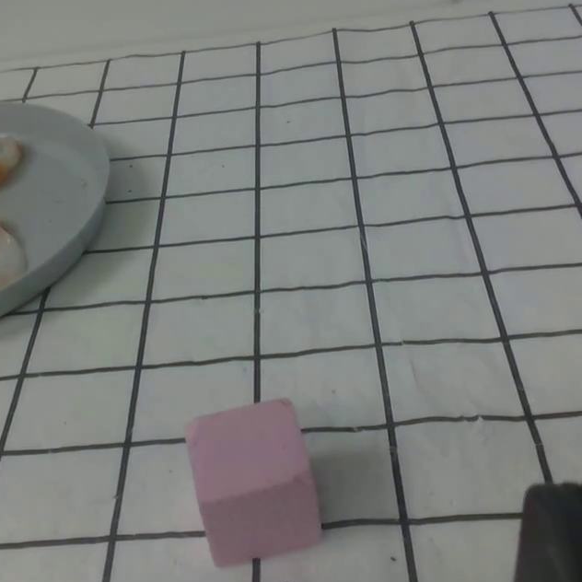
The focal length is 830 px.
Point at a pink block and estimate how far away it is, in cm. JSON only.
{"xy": [252, 477], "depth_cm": 24.3}
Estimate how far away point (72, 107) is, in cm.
49.6
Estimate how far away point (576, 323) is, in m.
0.319
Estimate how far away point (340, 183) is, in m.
0.407
